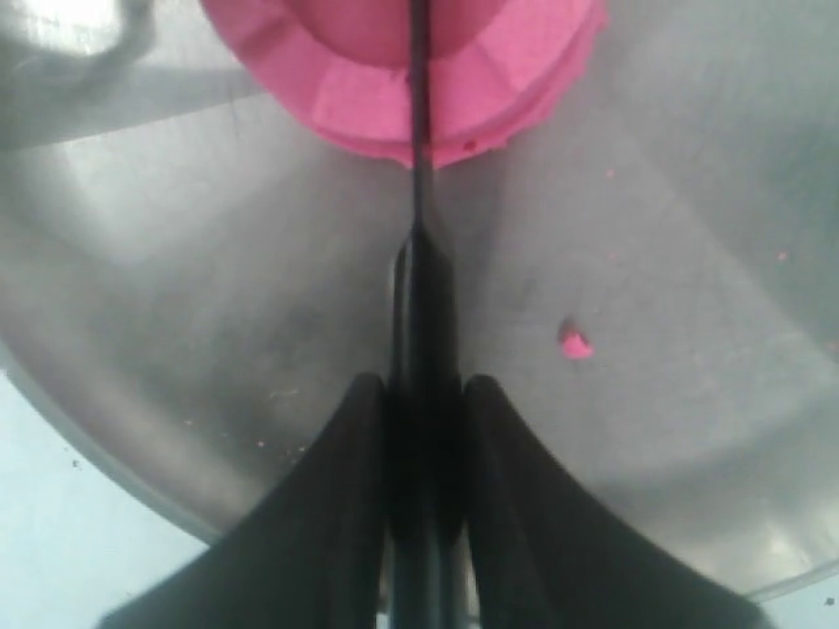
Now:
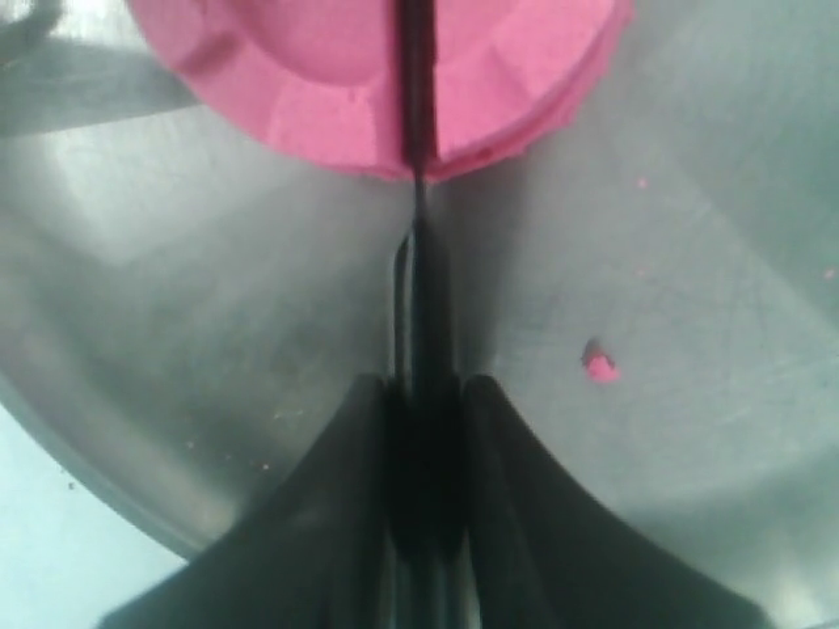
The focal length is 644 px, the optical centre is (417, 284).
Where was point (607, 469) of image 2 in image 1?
[581, 445]
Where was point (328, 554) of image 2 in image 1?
on the gripper
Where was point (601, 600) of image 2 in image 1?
on the gripper
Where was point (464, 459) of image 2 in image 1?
on the gripper
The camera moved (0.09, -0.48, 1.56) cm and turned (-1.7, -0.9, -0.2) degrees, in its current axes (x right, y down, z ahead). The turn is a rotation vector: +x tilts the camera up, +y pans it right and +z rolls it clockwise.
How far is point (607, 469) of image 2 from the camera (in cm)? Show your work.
Match in image 1: (581, 445)
Lens distortion: small
Without the rotation = (581, 445) rotated by (1.7, 0.9, 0.2) degrees = (590, 426)
Shift in y = 426 - 469 = -43 px
Pixels from centre = 426 - 284 = 142 px
Depth = (focal length × move down - pixels from centre × move ahead) / shift = (644 × (-0.48) - 142 × 1.56) / (-43) = (-309.12 - 221.52) / (-43) = -530.64 / (-43) = 12.3 cm
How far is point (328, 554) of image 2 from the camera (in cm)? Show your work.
Match in image 1: it moves with the camera, so can't triangulate
Depth by eye ≈ 6.8 cm
